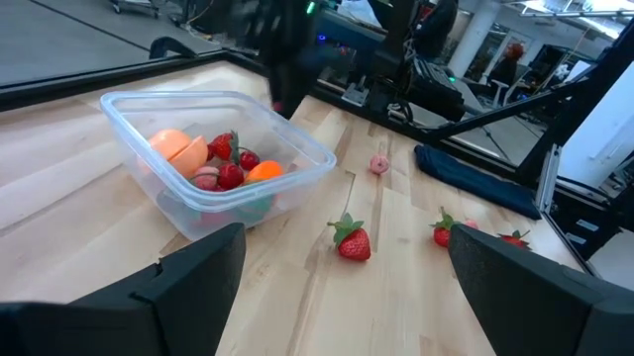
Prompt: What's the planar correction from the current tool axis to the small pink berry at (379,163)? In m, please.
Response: right by 0.082 metres; down by 0.091 metres

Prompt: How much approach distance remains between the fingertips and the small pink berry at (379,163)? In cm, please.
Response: about 38.5 centimetres

